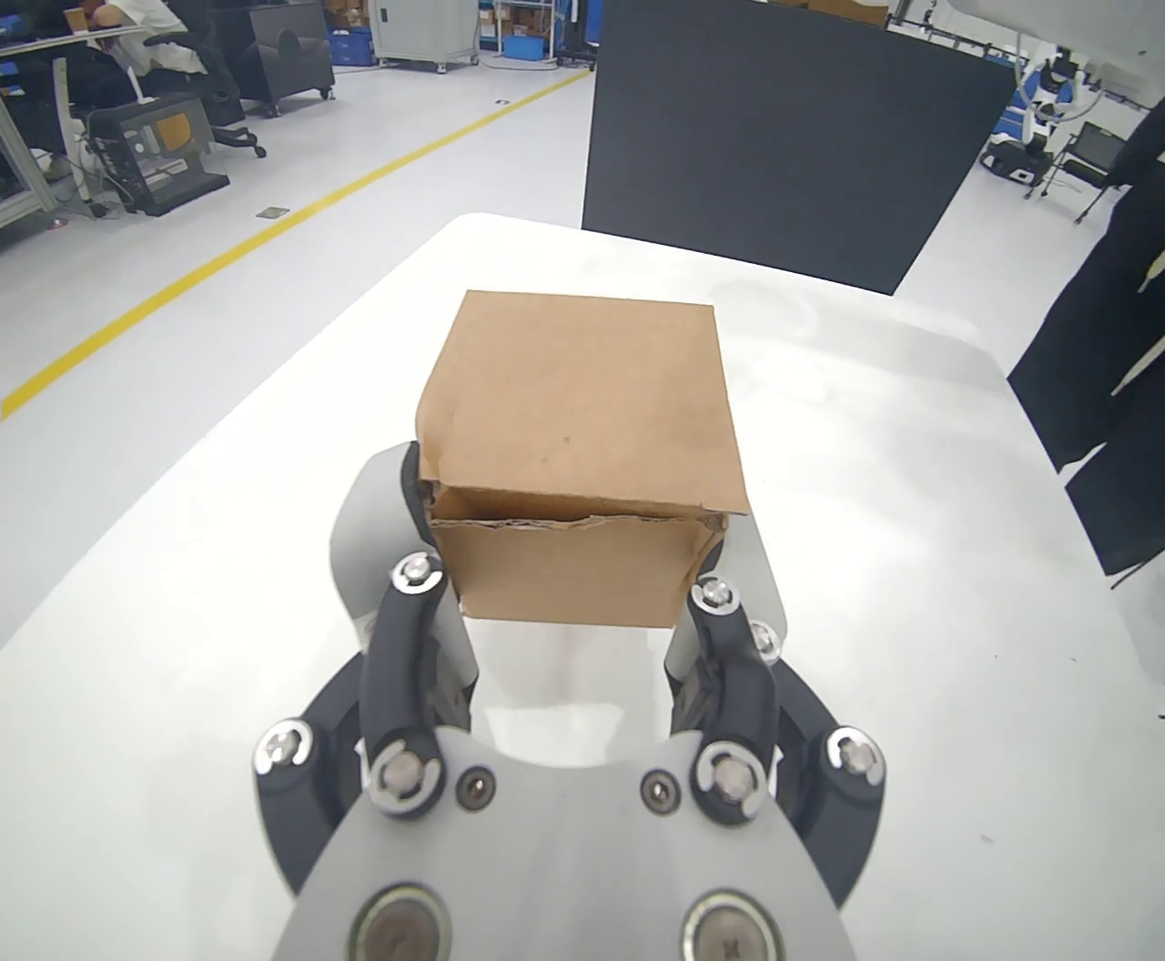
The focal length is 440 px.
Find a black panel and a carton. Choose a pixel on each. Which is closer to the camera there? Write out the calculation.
Black panel: pixel (772, 136), depth ≈ 79.1 cm
Carton: pixel (584, 410), depth ≈ 10.9 cm
Comparison: 10.9 < 79.1
Answer: carton
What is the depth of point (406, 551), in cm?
9.0
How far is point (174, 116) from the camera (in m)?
1.86
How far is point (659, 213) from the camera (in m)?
0.95
